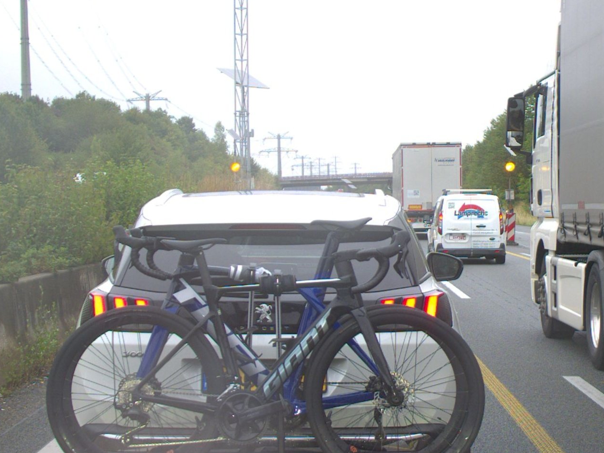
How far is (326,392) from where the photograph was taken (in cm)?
669

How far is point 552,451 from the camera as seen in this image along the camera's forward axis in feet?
33.1

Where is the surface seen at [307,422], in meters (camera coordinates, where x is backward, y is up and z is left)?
(-6.29, -0.75, -0.02)

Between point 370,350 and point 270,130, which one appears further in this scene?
point 270,130

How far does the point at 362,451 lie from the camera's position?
6214 mm

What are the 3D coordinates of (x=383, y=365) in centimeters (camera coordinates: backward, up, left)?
(-666, -56, -33)

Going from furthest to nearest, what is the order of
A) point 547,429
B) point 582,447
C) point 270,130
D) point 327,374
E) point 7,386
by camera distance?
point 270,130, point 7,386, point 547,429, point 582,447, point 327,374

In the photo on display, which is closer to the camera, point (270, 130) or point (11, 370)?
point (11, 370)

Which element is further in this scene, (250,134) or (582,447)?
(250,134)

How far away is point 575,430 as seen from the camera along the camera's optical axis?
10.9 m

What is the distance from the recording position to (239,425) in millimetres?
6009

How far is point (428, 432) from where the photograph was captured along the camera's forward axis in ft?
22.3

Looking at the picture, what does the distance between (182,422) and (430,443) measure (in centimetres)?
100

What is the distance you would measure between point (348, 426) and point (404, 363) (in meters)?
0.44

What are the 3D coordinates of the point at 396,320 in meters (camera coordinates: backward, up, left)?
(-6.38, -0.37, -0.37)

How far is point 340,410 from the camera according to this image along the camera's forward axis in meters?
6.25

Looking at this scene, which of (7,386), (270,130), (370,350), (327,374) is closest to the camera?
(327,374)

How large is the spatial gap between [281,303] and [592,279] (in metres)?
9.95

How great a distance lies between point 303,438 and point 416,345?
0.72 metres

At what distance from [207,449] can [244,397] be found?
25cm

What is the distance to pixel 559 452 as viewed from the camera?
33.0 feet

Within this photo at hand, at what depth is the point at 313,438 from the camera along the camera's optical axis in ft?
21.3

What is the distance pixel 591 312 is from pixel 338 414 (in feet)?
32.0
